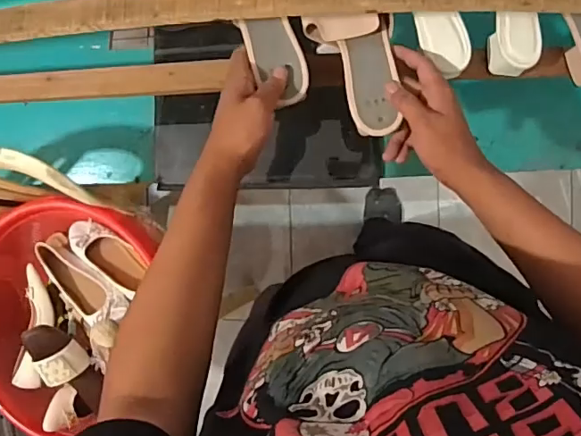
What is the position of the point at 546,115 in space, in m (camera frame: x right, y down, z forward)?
(0.413, -0.152, 0.805)

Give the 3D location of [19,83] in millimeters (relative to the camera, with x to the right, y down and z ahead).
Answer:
(-375, -175, 677)

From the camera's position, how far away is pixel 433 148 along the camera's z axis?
0.514 m

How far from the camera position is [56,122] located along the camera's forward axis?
0.847 metres

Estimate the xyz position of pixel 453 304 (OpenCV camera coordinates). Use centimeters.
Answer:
(11.3, 6.2, 37.0)

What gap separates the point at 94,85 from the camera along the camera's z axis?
67.2 cm

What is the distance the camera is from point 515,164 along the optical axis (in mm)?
842

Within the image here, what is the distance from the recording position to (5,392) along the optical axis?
914 mm

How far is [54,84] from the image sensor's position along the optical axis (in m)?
0.672

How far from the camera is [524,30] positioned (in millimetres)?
551

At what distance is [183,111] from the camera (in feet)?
2.944

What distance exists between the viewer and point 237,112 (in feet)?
1.709
